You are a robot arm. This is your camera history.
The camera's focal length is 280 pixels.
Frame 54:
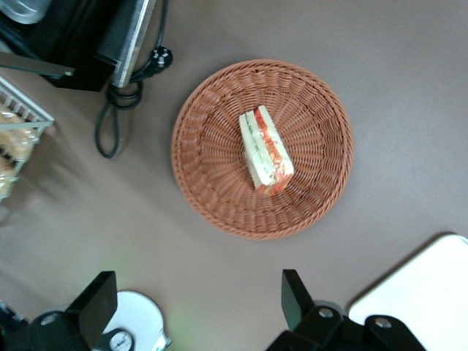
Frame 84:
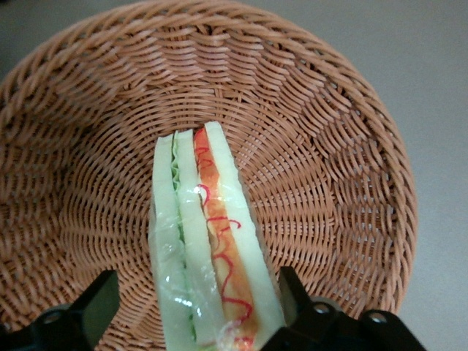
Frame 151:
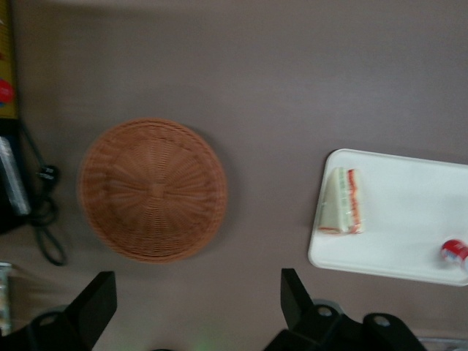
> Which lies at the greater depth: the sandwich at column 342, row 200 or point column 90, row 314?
The sandwich at column 342, row 200.
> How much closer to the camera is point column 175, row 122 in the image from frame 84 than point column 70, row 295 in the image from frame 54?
42.4 cm.
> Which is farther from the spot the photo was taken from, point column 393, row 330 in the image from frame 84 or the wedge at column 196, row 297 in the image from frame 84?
The wedge at column 196, row 297 in the image from frame 84.
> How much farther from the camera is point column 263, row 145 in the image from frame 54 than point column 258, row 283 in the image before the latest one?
29.5 cm.
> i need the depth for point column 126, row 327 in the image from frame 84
22.8 cm.
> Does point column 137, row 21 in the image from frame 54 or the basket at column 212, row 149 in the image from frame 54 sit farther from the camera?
The basket at column 212, row 149 in the image from frame 54.
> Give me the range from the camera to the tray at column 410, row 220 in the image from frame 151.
61.1 cm.
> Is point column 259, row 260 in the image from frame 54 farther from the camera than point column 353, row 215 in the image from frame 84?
Yes.
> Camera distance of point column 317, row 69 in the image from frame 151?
56.4 cm.
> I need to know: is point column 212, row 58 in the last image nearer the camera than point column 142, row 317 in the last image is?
Yes.
